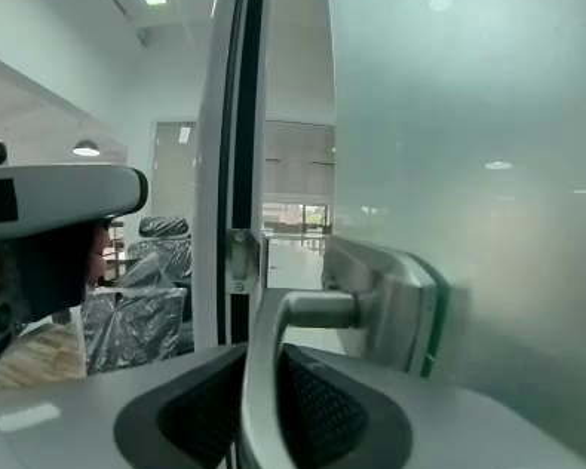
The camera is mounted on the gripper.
Q1. Check whether pixel column 193, row 40 lies at a greater depth than pixel column 156, row 351. (yes/no)
A1. Yes

Q2. What is the true 3D distance from pixel column 291, row 128 to pixel column 156, row 351, in m?
A2. 3.066 meters

Q3. Where along the depth axis is pixel column 238, row 83, counting from the camera, in m?
A3. 0.228 meters

Q4. What distance separates pixel column 131, row 313 from the camera, in m?
A4. 0.913 meters

Q5. Pixel column 226, row 88 is how far from the camera, in m?
A5. 0.215 meters

Q6. 2 meters: is pixel column 153, row 290 farther than that from the camera? (yes/no)
A6. No

Q7. Depth estimate for pixel column 291, row 128, please. Answer in m.
A7. 3.037 meters

Q8. Any idea how far pixel column 153, row 290 is from pixel column 193, row 40, in m?
A8. 3.709 meters

